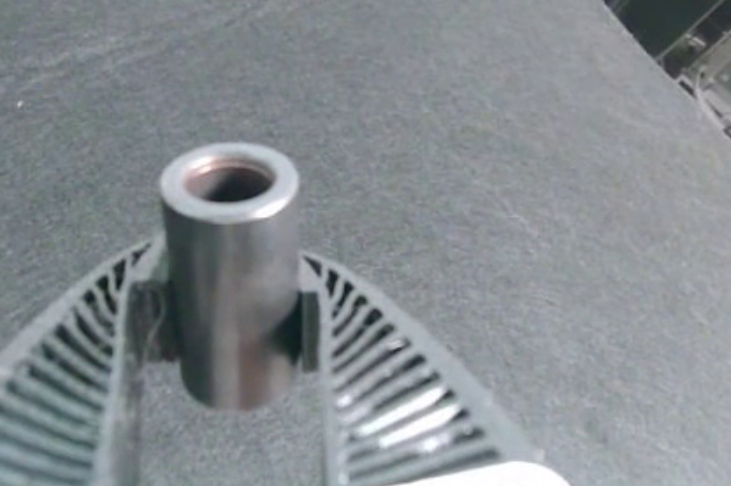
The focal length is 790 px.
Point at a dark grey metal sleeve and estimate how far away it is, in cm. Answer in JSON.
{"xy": [231, 244], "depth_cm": 11.3}
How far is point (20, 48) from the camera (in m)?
0.294
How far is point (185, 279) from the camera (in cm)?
11.9
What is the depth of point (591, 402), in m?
0.291
